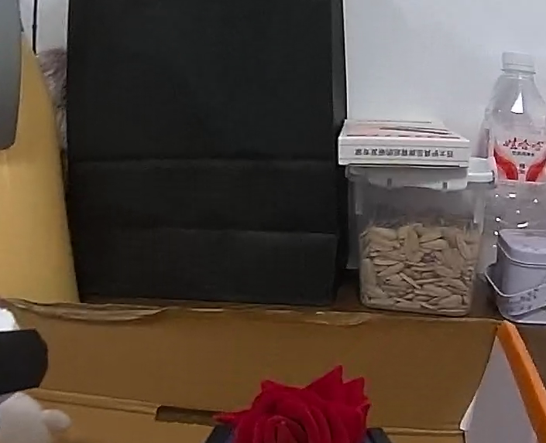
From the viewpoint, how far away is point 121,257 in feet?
1.724

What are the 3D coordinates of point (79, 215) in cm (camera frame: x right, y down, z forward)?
(-18.4, -0.9, 52.9)

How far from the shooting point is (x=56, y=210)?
17.53 inches

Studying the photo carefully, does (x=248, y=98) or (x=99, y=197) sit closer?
(x=248, y=98)

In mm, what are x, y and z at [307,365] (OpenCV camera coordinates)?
(18, 75, 295)

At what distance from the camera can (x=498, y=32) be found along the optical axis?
1.684 feet

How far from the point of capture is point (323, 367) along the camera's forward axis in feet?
0.964

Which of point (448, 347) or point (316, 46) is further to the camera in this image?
point (316, 46)

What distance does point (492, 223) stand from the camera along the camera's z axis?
0.498m

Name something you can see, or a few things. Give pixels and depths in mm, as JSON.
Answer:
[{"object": "box", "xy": [267, 366], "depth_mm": 300}]

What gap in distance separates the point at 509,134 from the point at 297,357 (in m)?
0.323

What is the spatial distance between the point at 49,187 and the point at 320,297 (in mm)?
243

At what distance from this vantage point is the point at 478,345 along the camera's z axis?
0.896ft

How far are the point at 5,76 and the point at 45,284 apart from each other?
0.169 metres

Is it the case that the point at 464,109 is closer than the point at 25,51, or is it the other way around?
the point at 25,51

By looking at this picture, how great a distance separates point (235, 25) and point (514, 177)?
279 mm

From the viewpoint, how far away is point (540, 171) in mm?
487

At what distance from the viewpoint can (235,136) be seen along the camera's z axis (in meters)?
0.479
